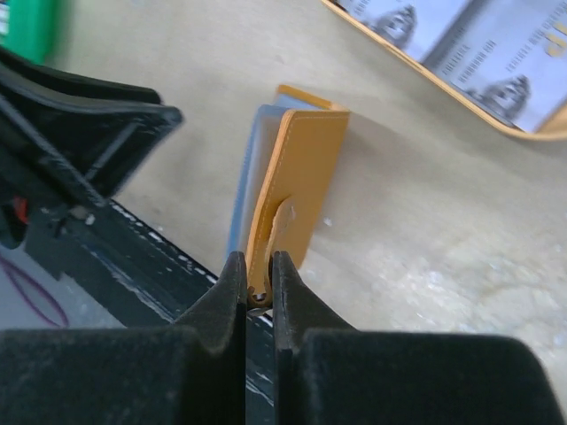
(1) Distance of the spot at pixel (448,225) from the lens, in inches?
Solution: approximately 10.0 inches
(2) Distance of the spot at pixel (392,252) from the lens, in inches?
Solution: approximately 10.7 inches
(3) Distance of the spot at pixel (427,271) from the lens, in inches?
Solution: approximately 10.4 inches
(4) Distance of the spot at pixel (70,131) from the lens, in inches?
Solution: approximately 8.3 inches
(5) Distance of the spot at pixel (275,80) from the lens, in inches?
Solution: approximately 11.2 inches
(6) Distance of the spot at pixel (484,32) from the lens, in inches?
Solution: approximately 8.6 inches
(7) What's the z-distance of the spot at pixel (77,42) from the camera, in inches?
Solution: approximately 14.1 inches
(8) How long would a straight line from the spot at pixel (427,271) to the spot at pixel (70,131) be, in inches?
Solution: approximately 9.4 inches
